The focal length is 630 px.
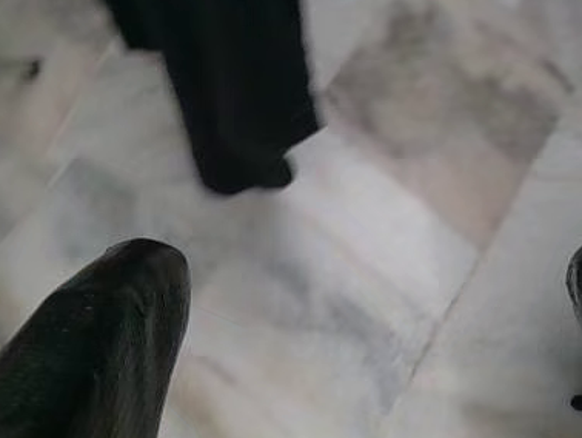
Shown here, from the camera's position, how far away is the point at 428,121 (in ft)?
2.900

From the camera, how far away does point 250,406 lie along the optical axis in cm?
76.3

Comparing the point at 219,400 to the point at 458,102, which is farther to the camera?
the point at 458,102

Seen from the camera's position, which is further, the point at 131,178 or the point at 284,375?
the point at 131,178

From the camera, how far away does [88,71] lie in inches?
37.96

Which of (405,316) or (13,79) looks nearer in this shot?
(405,316)

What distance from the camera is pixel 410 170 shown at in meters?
0.860

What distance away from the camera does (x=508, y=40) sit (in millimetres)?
920

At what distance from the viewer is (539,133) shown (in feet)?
2.822

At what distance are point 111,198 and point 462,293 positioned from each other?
490 mm

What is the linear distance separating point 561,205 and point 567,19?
1.014 ft

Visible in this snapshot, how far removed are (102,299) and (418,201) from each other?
0.791 metres

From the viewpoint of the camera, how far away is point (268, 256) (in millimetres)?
834

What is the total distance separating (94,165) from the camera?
90.6cm

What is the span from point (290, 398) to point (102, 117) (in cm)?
48.3

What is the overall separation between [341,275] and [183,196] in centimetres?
24.3

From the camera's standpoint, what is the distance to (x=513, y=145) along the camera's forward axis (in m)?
0.858

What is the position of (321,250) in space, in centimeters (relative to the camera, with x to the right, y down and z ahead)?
(4.2, 4.1, 82.9)

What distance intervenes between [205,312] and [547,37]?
0.637 m

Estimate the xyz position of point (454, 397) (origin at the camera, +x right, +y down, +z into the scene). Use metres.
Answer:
(0.199, 0.215, 0.742)

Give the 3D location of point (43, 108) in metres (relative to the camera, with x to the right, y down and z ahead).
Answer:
(-0.355, -0.160, 0.947)
